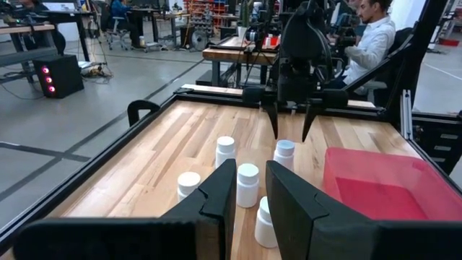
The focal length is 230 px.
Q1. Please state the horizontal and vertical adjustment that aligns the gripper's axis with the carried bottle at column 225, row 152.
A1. Left 2.6 cm; down 14.2 cm

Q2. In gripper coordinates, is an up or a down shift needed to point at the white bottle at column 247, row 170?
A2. Down

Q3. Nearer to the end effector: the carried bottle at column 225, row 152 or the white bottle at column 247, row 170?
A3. The white bottle

